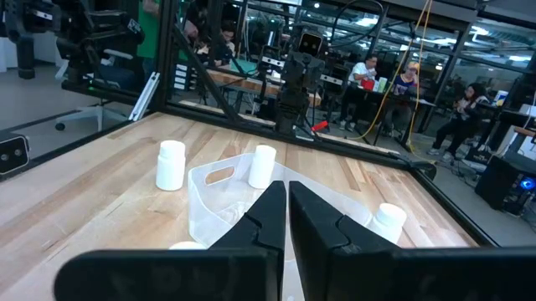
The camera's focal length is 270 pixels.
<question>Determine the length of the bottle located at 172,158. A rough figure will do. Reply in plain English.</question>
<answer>Measured along its longest side, the bottle located at 172,158 is about 8 centimetres.</answer>
